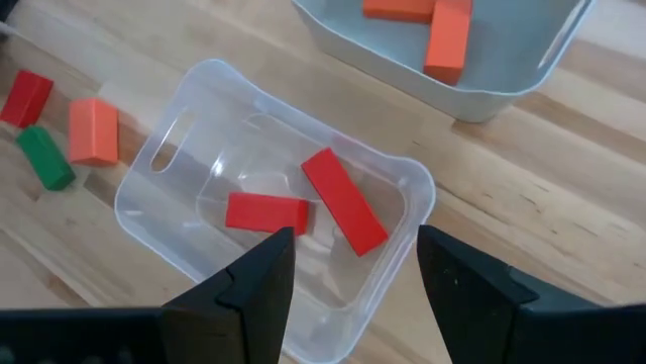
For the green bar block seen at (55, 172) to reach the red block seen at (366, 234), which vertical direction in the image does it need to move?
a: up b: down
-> b
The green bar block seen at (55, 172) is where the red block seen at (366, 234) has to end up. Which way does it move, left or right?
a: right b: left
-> b
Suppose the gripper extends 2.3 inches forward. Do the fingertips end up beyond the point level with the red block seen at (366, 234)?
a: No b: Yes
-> a
